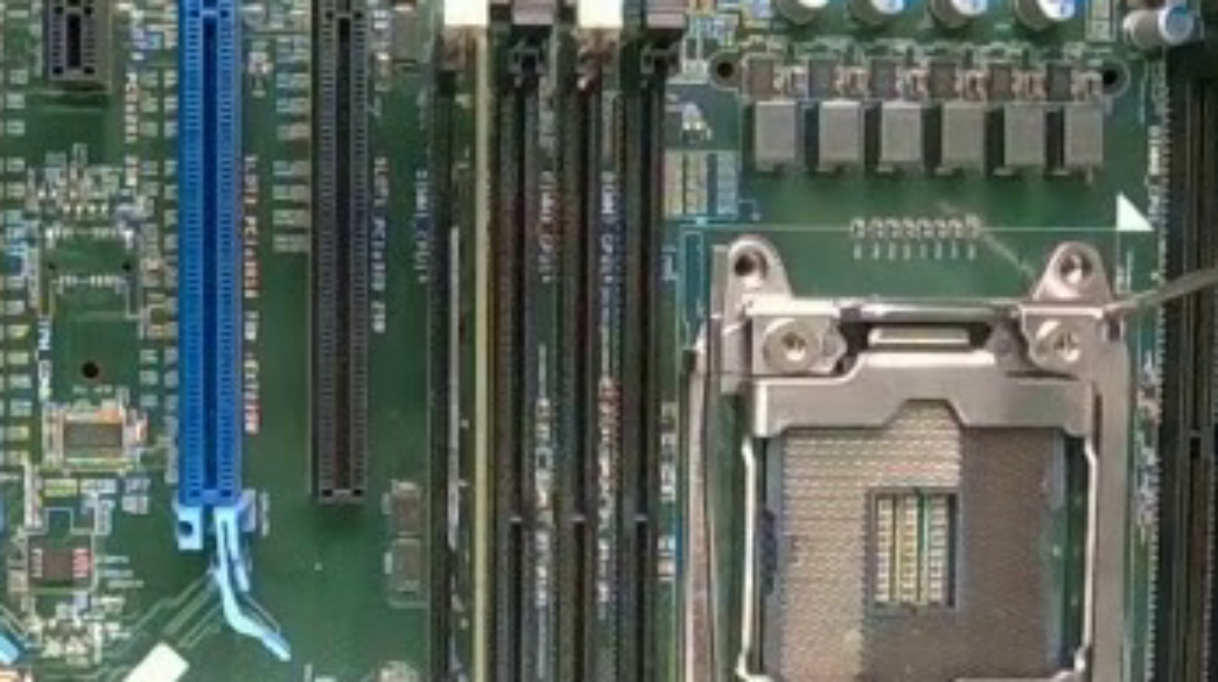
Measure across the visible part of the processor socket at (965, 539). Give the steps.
Real size ≈ 7.1 cm
Edges: (717, 534), (1126, 543)
Size in pixels = √((1126 − 717)² + (543 − 534)²) = 409 px
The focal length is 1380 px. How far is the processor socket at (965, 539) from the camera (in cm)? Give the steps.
Depth = focal length × real size ÷ size in pixels = 1380 × 7.1 ÷ 409 = 24.0 cm
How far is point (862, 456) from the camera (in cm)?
22.7
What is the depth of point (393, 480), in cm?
22.5
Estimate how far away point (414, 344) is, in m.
0.224
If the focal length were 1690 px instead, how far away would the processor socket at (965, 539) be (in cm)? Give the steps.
Depth = focal length × real size ÷ size in pixels = 1690 × 7.1 ÷ 409 = 29.3 cm
